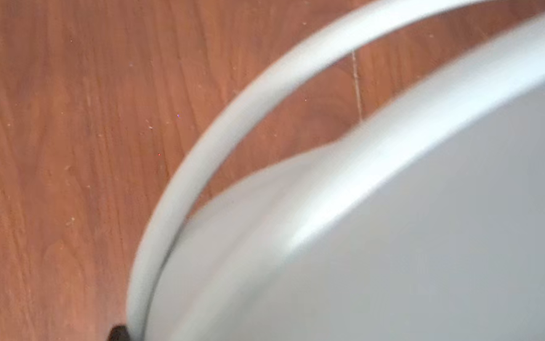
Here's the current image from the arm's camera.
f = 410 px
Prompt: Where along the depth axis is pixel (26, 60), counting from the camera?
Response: around 17.0 cm

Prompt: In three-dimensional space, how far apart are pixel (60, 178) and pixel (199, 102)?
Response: around 7.5 cm

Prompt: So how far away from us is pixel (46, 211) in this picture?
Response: around 17.9 cm

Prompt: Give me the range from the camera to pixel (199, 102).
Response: around 19.7 cm

